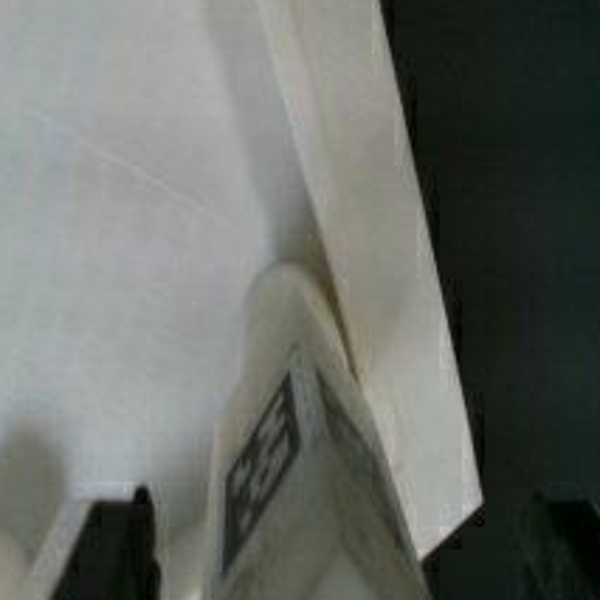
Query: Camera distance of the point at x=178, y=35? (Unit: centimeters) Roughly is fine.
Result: about 13 cm
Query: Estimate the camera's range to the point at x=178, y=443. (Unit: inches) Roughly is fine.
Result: about 6 in
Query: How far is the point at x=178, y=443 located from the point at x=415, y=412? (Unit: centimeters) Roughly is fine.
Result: about 8 cm
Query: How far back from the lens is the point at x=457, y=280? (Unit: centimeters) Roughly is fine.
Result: about 16 cm
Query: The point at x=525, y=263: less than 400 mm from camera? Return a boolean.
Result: true
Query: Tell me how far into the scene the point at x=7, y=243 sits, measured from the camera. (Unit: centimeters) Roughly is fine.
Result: about 14 cm
